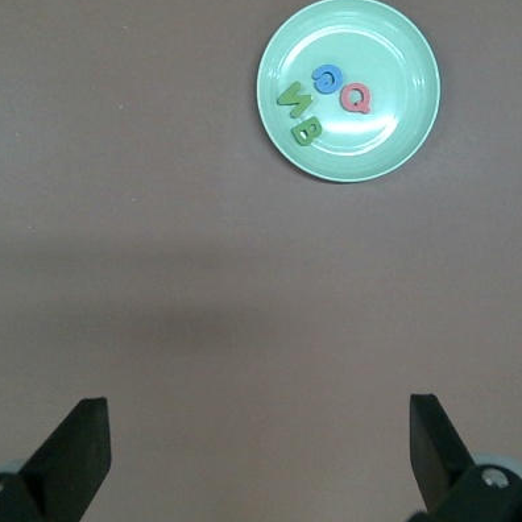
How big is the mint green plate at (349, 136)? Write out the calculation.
Actual size ≈ 19.7 cm
Edge pixels: (283, 154), (413, 23)
Apparent size = √((413 - 283)² + (154 - 23)²) = 185 px
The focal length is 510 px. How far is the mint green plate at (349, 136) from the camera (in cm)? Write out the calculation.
Depth = focal length × actual size / apparent size = 510 × 19.7 / 185 = 54.3 cm
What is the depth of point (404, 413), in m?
0.590
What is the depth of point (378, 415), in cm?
59.0
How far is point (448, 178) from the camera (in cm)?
57.7
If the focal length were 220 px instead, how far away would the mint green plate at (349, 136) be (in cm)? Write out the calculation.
Depth = focal length × actual size / apparent size = 220 × 19.7 / 185 = 23.4 cm
